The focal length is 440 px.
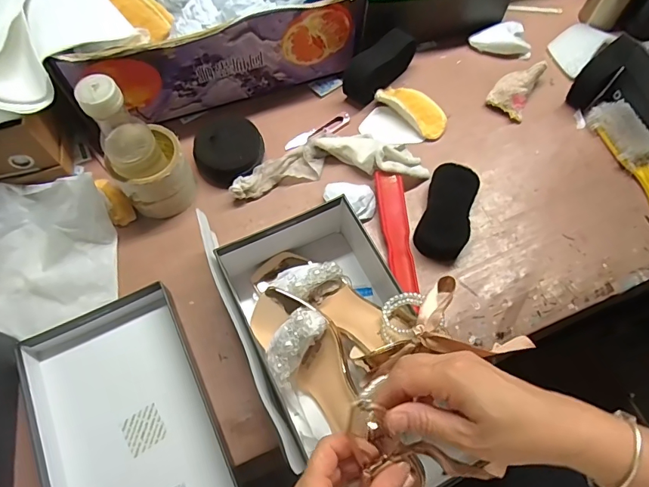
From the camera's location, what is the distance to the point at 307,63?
62.8 cm

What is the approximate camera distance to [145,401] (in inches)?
18.67

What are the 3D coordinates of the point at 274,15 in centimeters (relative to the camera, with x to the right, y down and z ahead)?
(-6.2, -28.1, 53.8)

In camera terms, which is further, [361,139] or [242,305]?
[361,139]

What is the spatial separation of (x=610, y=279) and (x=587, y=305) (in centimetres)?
4.8

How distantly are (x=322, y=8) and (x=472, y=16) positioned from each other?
28.6 centimetres

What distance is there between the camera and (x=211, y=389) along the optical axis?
1.580ft

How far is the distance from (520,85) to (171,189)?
20.30 inches

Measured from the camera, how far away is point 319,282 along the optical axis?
48.0cm

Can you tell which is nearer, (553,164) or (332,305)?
(332,305)

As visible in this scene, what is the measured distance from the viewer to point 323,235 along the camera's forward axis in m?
0.557

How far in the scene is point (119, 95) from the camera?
43.2cm

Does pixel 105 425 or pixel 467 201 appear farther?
pixel 467 201

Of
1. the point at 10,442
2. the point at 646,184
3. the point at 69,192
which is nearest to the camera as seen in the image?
the point at 10,442

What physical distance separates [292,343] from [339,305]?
89 millimetres

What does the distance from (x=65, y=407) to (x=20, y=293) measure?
0.156 m

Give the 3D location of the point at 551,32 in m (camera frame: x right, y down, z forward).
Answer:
(0.367, -0.342, 0.707)

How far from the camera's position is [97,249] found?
0.541 m

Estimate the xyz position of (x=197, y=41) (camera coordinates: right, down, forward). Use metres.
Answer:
(-0.153, -0.243, 0.525)

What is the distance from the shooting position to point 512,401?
28.8cm

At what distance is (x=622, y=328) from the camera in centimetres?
105.2

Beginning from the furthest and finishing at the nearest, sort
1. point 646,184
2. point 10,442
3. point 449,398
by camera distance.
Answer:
point 646,184
point 10,442
point 449,398

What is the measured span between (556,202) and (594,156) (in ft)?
0.335
